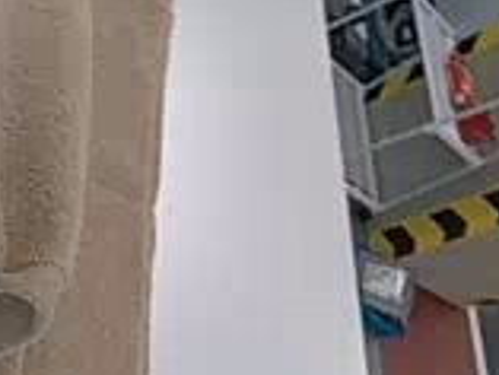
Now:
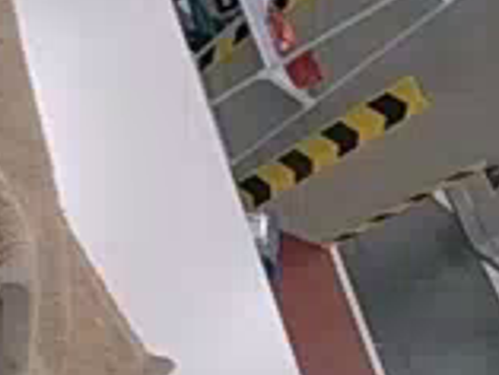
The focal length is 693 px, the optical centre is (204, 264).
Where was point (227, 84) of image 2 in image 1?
[391, 127]
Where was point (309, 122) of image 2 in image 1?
[473, 182]
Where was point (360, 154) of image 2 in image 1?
out of view
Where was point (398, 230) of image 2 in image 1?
out of view
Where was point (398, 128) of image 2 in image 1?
out of view
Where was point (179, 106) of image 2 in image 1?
[314, 239]
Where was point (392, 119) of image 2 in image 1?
out of view
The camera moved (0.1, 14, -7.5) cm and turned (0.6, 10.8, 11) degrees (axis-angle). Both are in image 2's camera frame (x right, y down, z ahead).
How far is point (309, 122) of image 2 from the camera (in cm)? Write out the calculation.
In image 1: (473, 182)
Lens distortion: small
Corrected for the turn = (473, 182) rotated by (-0.6, -10.8, -11) degrees = (313, 158)
Parallax in y = 158 - 122 = 36 px
Pixels from centre = 158 - 264 = -106 px
Depth = (focal length * move down - pixels from centre * move ahead) / parallax = (693 * 14 - (-106) * (-7.5)) / 36 = (9702 - 795) / 36 = 8907 / 36 = 247.4 cm
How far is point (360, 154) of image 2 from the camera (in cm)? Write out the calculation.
In image 1: out of view, so can't triangulate
Depth: about 249.4 cm
